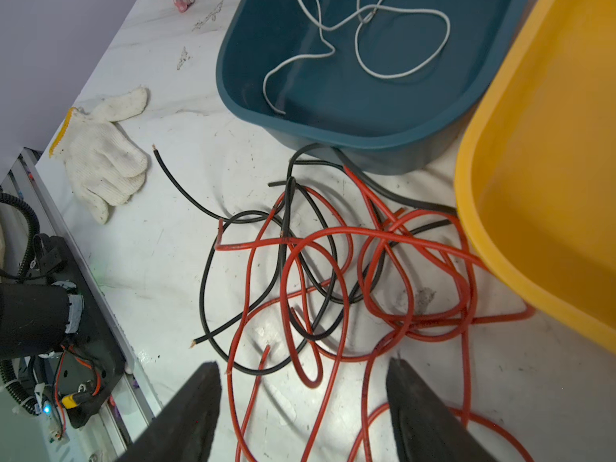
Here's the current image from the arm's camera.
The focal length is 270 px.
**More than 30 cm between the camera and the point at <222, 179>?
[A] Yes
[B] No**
[B]

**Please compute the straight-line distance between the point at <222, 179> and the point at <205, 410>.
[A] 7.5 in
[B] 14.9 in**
[A]

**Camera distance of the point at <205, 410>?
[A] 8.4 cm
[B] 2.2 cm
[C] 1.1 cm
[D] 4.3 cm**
[A]

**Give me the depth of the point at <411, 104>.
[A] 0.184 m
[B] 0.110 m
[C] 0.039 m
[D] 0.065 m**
[A]

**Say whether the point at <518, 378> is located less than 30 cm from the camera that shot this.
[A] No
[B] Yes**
[B]

